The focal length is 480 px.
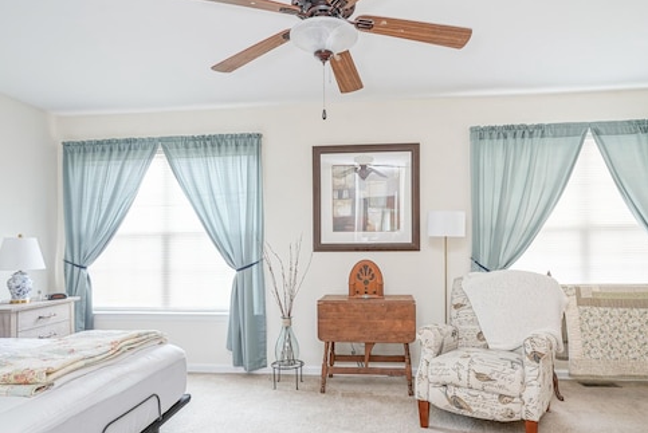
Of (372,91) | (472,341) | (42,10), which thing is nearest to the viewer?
(42,10)

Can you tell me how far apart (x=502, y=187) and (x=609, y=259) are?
104 centimetres

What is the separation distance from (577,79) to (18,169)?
176 inches

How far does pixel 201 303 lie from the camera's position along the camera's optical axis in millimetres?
4223

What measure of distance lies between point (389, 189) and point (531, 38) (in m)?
1.55

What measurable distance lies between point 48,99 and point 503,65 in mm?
3561

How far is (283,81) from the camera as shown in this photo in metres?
3.60

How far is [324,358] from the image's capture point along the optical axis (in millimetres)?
3651

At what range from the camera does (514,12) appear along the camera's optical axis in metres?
2.61

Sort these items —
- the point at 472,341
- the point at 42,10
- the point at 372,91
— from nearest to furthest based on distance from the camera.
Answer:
the point at 42,10
the point at 472,341
the point at 372,91

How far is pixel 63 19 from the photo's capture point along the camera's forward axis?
254 cm

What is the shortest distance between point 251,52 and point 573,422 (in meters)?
2.82

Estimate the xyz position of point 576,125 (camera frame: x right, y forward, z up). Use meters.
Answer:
(2.00, 3.95, 0.72)

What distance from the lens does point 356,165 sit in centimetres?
408

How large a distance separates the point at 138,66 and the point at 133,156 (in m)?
1.22

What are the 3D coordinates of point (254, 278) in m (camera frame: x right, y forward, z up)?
(-0.60, 4.06, -0.53)

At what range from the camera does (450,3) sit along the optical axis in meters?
2.50

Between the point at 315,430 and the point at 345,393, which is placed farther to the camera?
the point at 345,393

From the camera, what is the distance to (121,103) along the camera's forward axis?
4.08 metres

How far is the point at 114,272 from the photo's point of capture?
4.32m

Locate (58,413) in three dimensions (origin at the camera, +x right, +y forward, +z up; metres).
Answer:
(-0.93, 1.60, -0.69)

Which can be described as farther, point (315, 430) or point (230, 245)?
point (230, 245)
